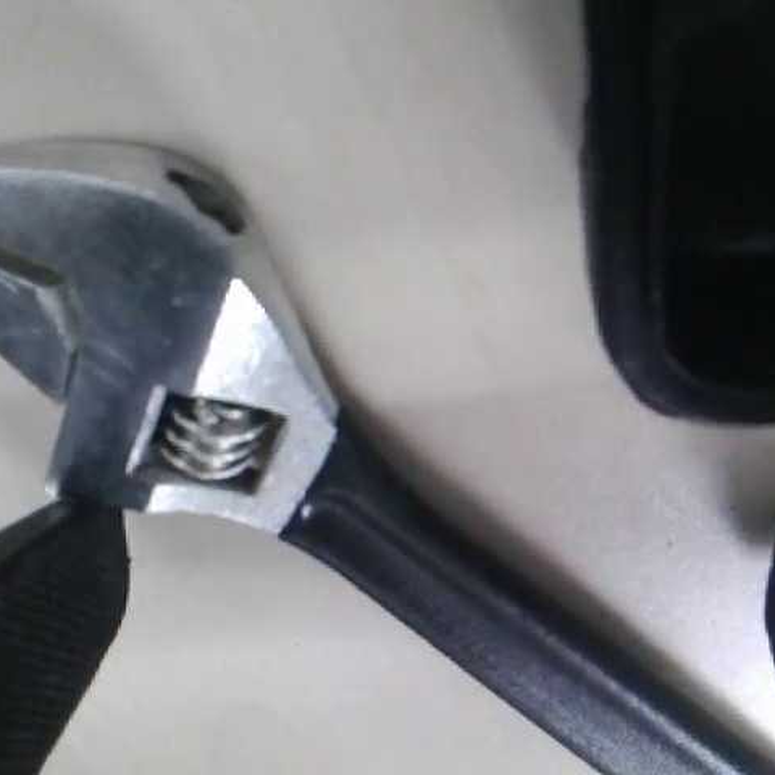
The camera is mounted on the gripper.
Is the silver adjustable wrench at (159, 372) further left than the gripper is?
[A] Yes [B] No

[A]

